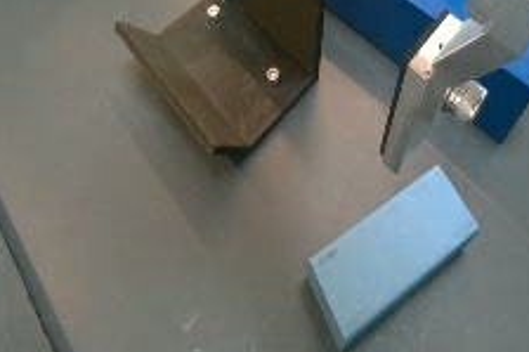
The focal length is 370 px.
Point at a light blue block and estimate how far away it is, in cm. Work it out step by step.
Position in the image: (360, 277)
Edges: (321, 307), (463, 204)
Apparent span = sqrt((463 - 321)^2 + (307 - 204)^2) = 175 px
Real span: about 10.1 cm
Depth = focal length * real span / apparent span = 370 * 10.1 / 175 = 21.4 cm
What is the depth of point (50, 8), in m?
0.336
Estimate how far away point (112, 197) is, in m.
0.257
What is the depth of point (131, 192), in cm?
25.9
